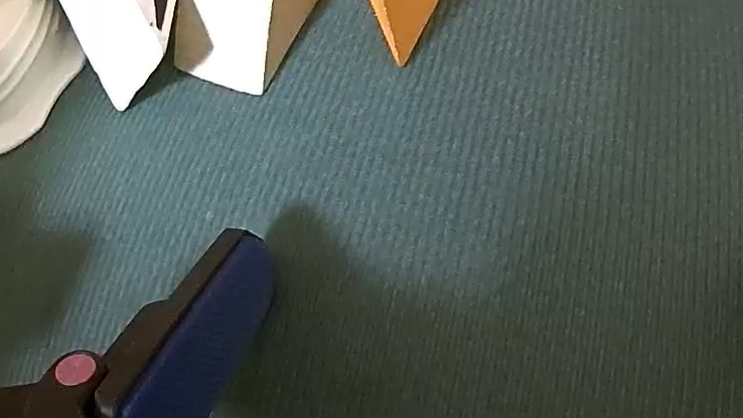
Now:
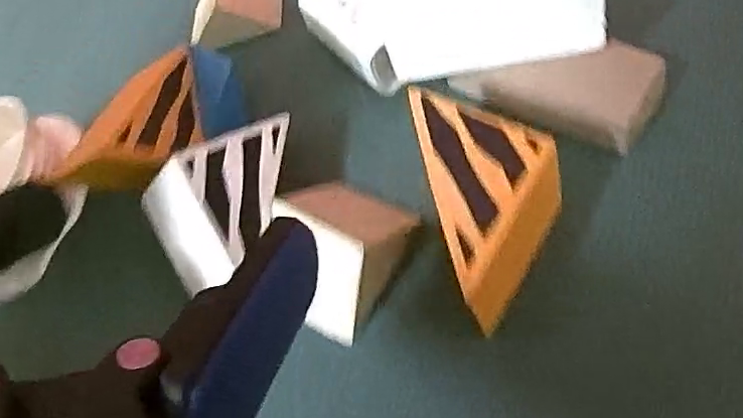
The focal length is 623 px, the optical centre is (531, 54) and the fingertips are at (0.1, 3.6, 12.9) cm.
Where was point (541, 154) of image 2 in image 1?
out of view
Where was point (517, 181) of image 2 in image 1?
out of view
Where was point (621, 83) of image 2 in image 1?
out of view
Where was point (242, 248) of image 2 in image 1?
[152, 2]
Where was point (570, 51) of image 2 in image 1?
out of view
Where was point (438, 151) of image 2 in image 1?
out of view
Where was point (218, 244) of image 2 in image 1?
out of view
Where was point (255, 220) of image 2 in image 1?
out of view
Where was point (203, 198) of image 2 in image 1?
out of view
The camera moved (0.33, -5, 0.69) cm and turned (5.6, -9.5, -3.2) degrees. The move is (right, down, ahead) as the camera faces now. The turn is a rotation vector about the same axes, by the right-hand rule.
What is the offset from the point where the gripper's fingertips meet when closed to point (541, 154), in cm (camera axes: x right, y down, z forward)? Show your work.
In image 1: out of view, so can't triangulate
Depth ≈ 13.4 cm
Right of the camera = (x - centre x) · depth / focal length = (541 - 531) · 13.4 / 623 = 0.2 cm
Down from the camera = (y - centre y) · depth / focal length = (154 - 54) · 13.4 / 623 = 2.2 cm
Offset = (right, down, depth) - fingertips = (0.2, 2.2, 13.4) - (0.1, 3.6, 12.9) = (0.1, -1.4, 0.5) cm
Would closing now pinch that exact spot? maybe
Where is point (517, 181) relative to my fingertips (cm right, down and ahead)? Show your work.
In image 1: out of view, so can't triangulate
Depth ≈ 13.1 cm
Right of the camera = (x - centre x) · depth / focal length = (517 - 531) · 13.1 / 623 = -0.3 cm
Down from the camera = (y - centre y) · depth / focal length = (181 - 54) · 13.1 / 623 = 2.7 cm
Offset = (right, down, depth) - fingertips = (-0.3, 2.7, 13.1) - (0.1, 3.6, 12.9) = (-0.4, -0.9, 0.2) cm
Would closing now pinch that exact spot? yes
